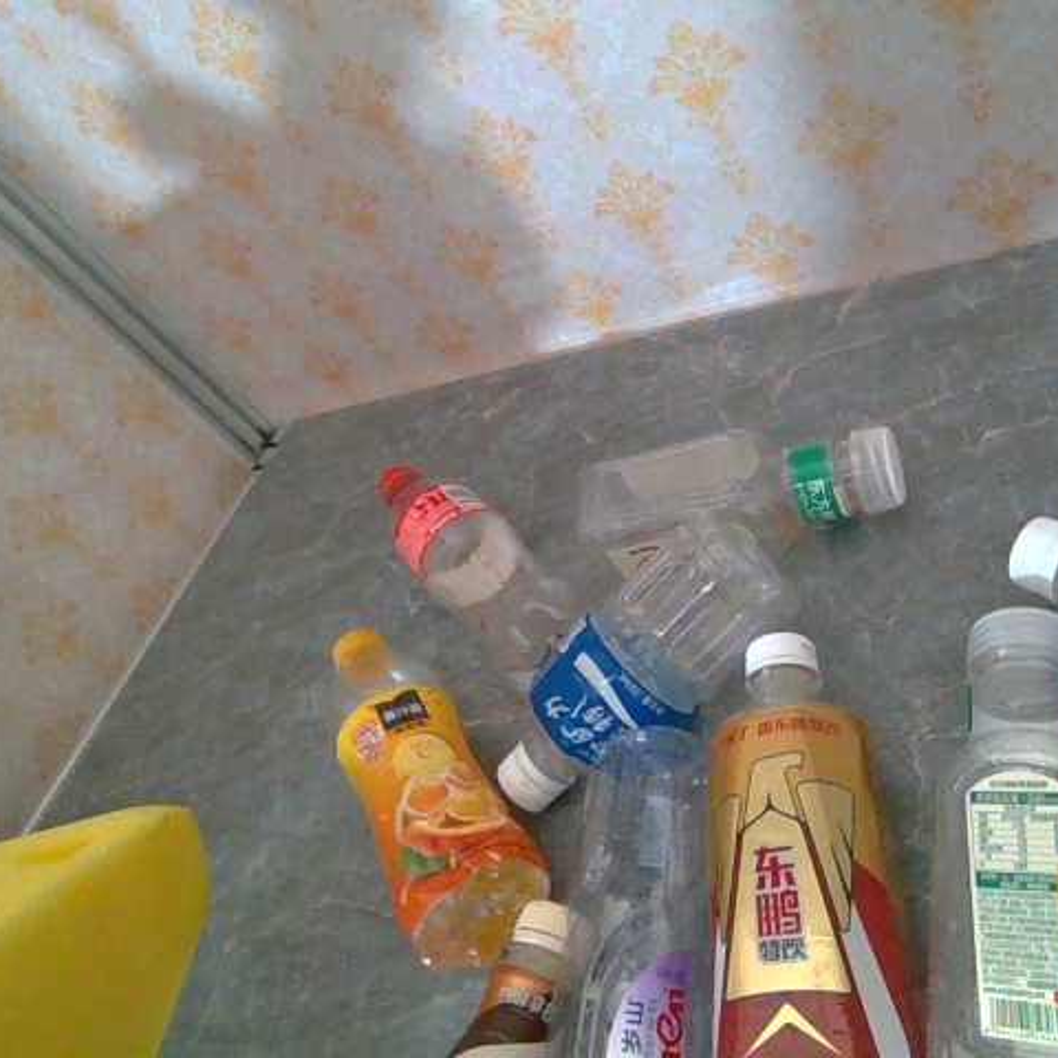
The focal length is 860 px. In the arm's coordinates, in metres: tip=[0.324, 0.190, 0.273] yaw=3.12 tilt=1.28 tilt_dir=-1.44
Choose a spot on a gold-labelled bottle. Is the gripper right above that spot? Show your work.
Gold-labelled bottle: pixel (810, 937)
Where the gripper would land: below the image
Offset right in the image ~ -0.037 m
Offset up in the image ~ 0.054 m
Image right, in the arm's axes = (cos(yaw), sin(yaw)) = (cos(3.12), sin(3.12)) = (-1.000, 0.022)
Image up, in the arm's axes = (-sin(yaw), cos(yaw)) = (-0.022, -1.000)
Move = offset right * image right + offset up * image up = -0.037 * (-1.000, 0.022) + 0.054 * (-0.022, -1.000) = (0.036, -0.055) m
Target = tip + move = (0.324, 0.190) + (0.036, -0.055) = (0.360, 0.135) m
Length of the move = sqrt(0.036**2 + (-0.055)**2) = 0.066 m
Lined up (within 0.02 m)? 0.066 >= 0.02, so no
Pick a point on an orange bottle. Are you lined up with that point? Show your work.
Orange bottle: pixel (461, 865)
Where the gripper would land: below the image
Offset right in the image ~ -0.178 m
Offset up in the image ~ 0.106 m
Image right, in the arm's axes = (cos(yaw), sin(yaw)) = (cos(3.12), sin(3.12)) = (-1.000, 0.022)
Image up, in the arm's axes = (-sin(yaw), cos(yaw)) = (-0.022, -1.000)
Move = offset right * image right + offset up * image up = -0.178 * (-1.000, 0.022) + 0.106 * (-0.022, -1.000) = (0.176, -0.110) m
Target = tip + move = (0.324, 0.190) + (0.176, -0.110) = (0.500, 0.080) m
Length of the move = sqrt(0.176**2 + (-0.110)**2) = 0.208 m
Lined up (within 0.02 m)? 0.208 >= 0.02, so no
